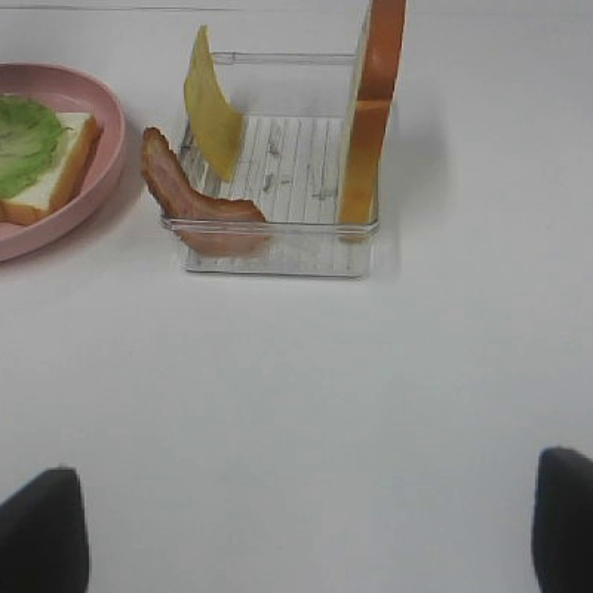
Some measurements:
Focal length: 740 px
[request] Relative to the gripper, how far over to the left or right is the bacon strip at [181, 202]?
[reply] Estimate: 6 cm left.
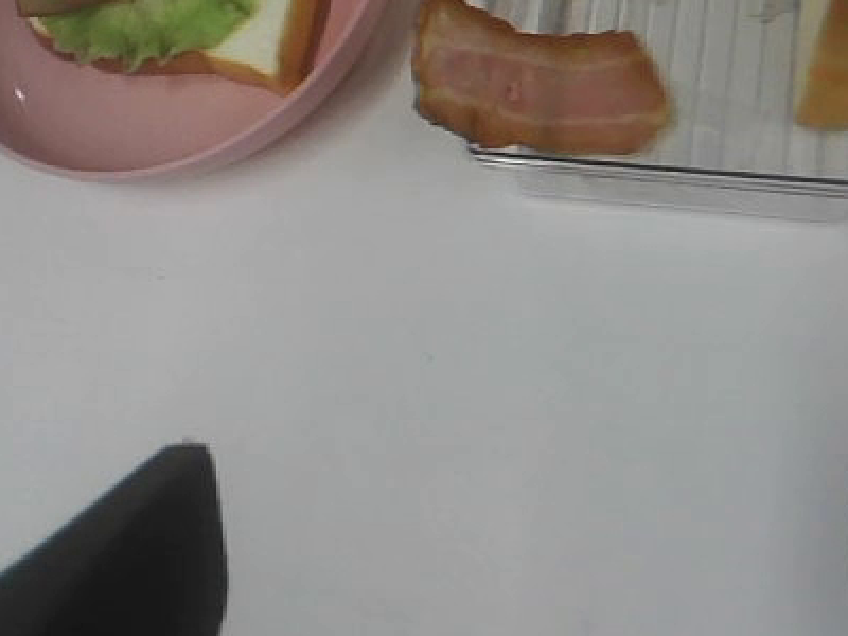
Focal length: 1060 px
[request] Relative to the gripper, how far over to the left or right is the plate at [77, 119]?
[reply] Estimate: 17 cm left.
